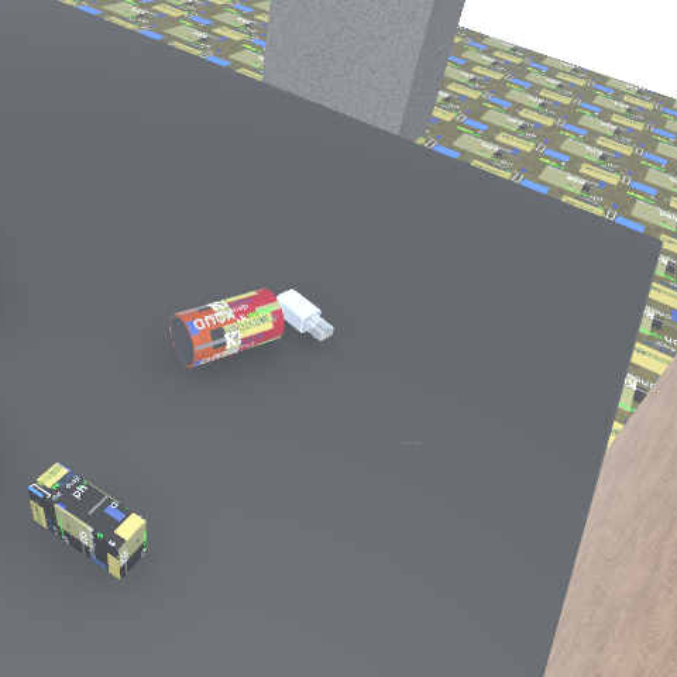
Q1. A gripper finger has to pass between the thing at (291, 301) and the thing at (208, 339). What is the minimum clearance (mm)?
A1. Around 15 mm

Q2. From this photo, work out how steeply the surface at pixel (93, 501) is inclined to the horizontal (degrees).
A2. Around 0°

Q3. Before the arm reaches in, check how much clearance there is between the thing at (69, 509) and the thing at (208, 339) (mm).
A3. Around 100 mm

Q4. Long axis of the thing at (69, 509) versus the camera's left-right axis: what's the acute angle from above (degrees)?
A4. Around 29°

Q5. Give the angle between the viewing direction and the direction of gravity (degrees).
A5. Around 49°

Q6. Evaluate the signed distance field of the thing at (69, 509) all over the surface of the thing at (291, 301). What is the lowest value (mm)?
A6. Around 173 mm

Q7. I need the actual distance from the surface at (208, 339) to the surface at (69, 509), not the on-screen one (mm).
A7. Around 126 mm

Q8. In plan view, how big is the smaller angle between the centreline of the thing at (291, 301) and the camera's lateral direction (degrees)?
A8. Around 44°

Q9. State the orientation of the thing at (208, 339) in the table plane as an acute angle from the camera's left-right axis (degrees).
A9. Around 36°

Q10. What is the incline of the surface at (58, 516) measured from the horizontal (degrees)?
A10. Around 89°

